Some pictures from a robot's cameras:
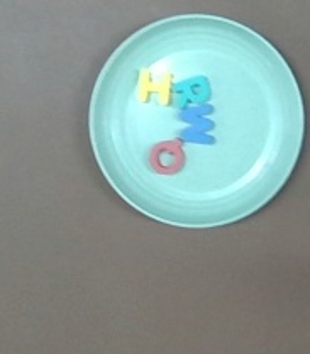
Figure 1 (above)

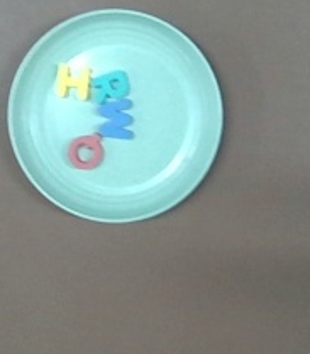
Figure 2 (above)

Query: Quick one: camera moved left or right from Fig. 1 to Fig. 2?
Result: right
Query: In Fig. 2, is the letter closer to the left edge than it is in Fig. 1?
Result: yes
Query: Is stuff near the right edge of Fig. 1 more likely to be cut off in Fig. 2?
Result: no
